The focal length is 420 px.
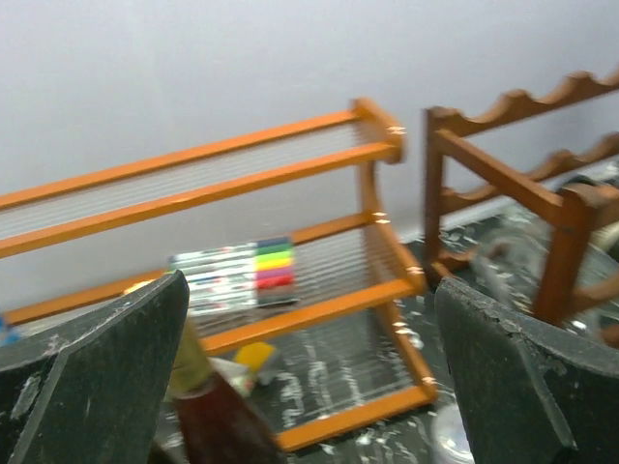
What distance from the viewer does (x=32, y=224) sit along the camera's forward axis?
0.38 meters

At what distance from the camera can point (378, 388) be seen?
0.50 meters

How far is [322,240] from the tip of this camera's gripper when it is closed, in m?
0.35

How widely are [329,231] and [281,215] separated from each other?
16.6cm

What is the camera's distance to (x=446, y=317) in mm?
137

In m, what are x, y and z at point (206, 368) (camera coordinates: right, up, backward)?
(-0.059, -0.079, -0.241)

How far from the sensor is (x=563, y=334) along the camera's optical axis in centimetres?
9.1

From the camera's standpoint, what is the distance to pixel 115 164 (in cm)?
54.1

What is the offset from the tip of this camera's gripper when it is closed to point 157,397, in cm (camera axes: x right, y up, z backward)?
(-4.5, -3.1, 2.4)

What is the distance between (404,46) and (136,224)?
0.45 m

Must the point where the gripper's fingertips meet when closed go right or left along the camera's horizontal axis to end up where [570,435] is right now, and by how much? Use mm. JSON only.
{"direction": "right", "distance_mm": 45}

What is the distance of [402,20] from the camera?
553mm

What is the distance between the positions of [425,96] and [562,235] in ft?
1.14

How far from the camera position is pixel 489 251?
0.58 metres

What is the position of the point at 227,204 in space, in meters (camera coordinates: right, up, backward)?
(-0.120, 0.040, -0.618)

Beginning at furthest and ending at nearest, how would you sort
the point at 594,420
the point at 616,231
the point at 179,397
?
the point at 616,231
the point at 179,397
the point at 594,420

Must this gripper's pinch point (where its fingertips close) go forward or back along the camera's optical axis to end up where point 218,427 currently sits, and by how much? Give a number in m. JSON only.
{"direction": "forward", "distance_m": 0.107}

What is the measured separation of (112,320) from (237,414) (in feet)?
0.63

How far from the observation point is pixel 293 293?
417 mm

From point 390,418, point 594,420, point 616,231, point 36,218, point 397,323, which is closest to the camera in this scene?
point 594,420

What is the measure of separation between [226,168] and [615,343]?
0.48 meters

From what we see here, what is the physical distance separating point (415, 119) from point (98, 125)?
1.439ft

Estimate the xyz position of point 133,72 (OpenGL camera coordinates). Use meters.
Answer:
(-0.207, 0.187, -0.494)

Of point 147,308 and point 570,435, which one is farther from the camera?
point 147,308

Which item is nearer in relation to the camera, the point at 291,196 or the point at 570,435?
the point at 570,435

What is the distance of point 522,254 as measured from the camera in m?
0.57
